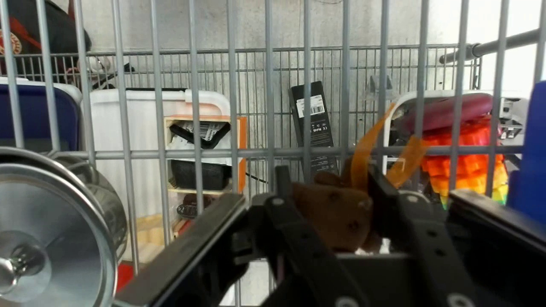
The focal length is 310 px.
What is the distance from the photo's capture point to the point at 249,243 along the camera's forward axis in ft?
0.334

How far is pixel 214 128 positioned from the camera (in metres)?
0.588

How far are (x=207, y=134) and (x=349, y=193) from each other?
46.8cm

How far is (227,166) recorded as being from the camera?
0.618 meters

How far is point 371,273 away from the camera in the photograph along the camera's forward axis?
0.090 metres

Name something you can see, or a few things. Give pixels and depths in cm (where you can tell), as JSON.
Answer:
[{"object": "shiny round steel pot", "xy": [64, 230], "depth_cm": 16.0}, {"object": "silver wire-grid shelf", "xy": [254, 153]}, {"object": "flat orange ribbon", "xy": [364, 151]}]

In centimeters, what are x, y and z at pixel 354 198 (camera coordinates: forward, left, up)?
(15.0, -3.9, -2.1)

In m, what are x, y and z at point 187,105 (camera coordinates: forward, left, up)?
(0.597, 0.163, 0.094)

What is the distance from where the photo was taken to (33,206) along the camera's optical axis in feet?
0.515

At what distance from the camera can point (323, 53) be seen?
2.506 feet

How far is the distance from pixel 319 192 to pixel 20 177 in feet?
0.488

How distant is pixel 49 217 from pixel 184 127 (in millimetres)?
434

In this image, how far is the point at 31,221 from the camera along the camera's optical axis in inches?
6.23

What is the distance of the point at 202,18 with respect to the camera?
820 millimetres

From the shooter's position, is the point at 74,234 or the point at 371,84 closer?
the point at 74,234

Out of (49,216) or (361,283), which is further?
(49,216)

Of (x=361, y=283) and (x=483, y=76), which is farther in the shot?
(x=483, y=76)

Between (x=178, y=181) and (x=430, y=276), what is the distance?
54.8cm
